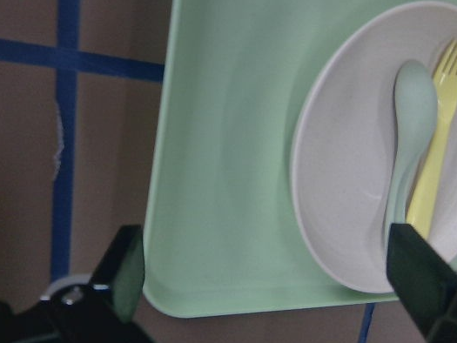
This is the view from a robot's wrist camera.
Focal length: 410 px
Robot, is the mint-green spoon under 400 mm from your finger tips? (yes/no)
yes
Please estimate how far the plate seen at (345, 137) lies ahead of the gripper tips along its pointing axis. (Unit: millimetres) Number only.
125
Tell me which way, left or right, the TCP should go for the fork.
right
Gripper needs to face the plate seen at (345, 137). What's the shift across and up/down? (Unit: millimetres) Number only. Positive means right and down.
(+61, -13)
